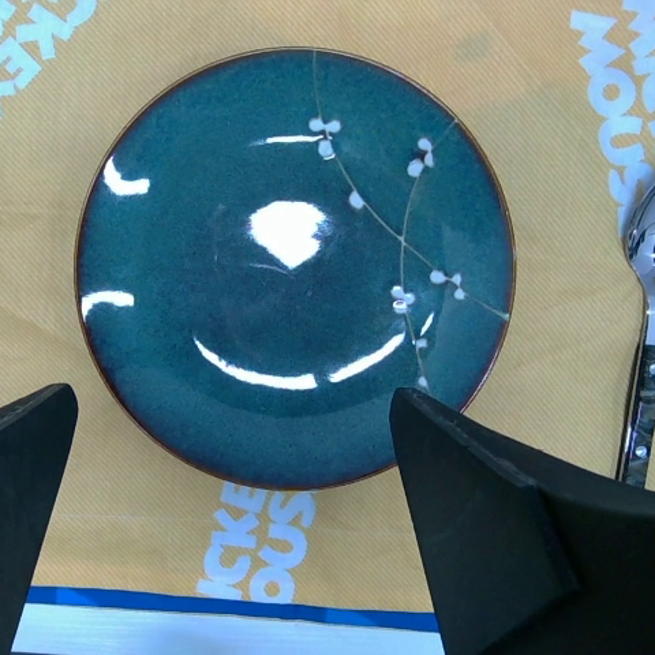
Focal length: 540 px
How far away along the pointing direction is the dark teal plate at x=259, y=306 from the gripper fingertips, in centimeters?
11 cm.
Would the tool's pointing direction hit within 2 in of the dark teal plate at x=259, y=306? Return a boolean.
False
